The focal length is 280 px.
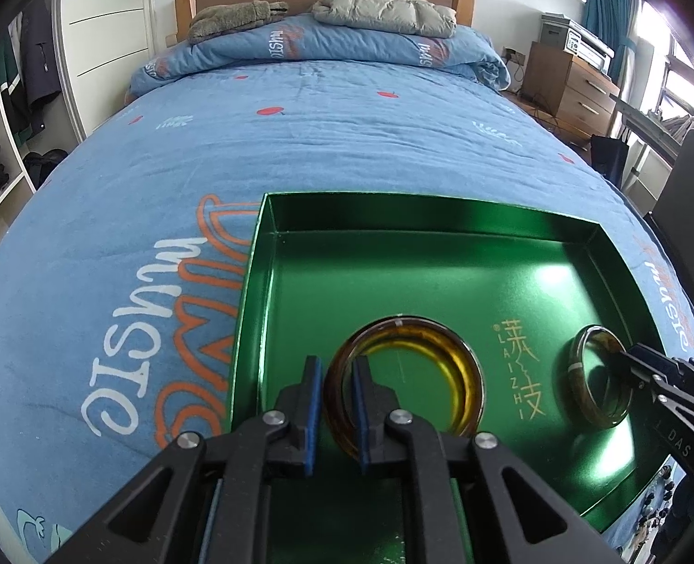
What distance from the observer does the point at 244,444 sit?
0.06 meters

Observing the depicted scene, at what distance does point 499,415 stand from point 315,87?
607mm

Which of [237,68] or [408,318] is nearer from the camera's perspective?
[408,318]

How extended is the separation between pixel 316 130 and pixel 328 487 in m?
0.35

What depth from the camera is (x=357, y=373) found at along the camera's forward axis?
101 millimetres

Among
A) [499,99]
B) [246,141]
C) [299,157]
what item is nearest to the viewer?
[299,157]

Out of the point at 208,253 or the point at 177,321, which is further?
the point at 208,253

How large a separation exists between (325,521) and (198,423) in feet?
0.24

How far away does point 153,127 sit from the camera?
0.36m

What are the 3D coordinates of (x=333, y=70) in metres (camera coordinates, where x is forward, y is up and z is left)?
(0.624, 0.594, 0.031)

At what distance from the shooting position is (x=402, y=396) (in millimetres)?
120

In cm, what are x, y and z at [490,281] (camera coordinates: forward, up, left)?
(17.0, 0.1, -9.5)

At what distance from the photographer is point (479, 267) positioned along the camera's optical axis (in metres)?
0.18

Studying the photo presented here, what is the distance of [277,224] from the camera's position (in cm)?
17.6

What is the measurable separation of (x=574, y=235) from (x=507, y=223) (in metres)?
0.09

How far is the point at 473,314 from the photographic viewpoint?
154mm

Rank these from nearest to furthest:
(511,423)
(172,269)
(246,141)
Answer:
(511,423), (172,269), (246,141)

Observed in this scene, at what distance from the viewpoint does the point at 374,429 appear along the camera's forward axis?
7.0cm

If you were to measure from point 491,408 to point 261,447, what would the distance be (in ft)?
0.38

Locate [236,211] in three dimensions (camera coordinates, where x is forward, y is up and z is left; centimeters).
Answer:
(20.1, 5.5, 8.5)

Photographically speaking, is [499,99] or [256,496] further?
[499,99]

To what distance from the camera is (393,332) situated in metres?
0.13

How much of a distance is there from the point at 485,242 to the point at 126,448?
26.5 centimetres
